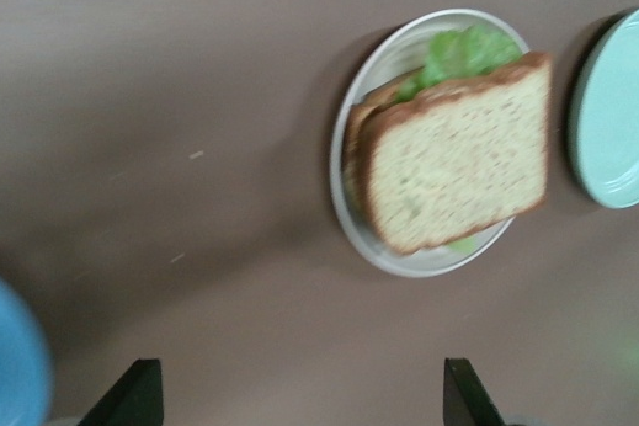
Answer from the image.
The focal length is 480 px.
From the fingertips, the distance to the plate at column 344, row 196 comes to 18.3 cm.
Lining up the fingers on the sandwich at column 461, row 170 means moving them 10.0 cm to the right and 5.9 cm up.
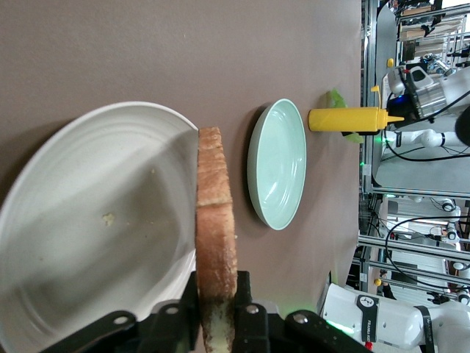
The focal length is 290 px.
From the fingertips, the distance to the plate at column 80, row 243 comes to 9.9 cm.
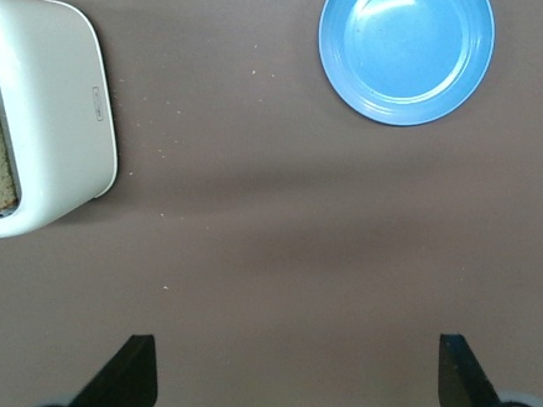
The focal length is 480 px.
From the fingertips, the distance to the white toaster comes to 39.4 cm.
